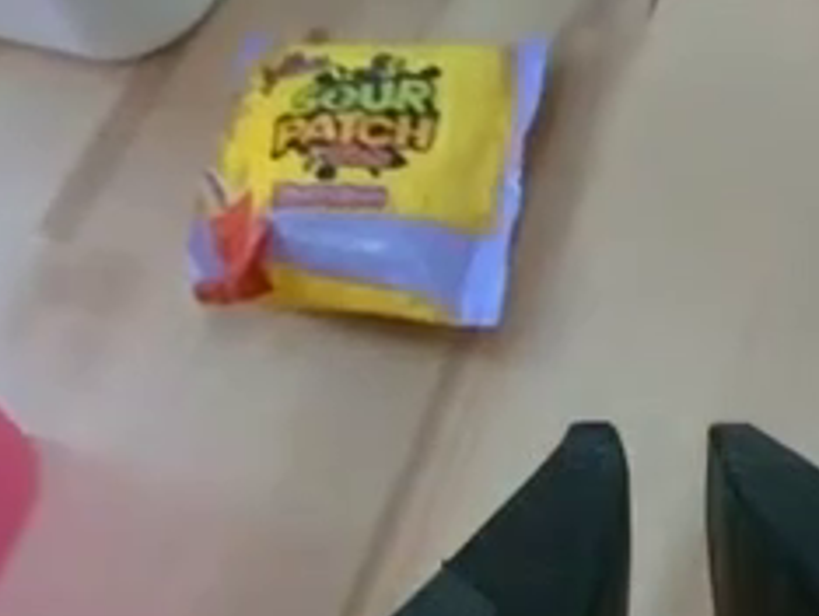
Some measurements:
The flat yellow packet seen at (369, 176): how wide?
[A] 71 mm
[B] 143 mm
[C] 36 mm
[A] 71 mm
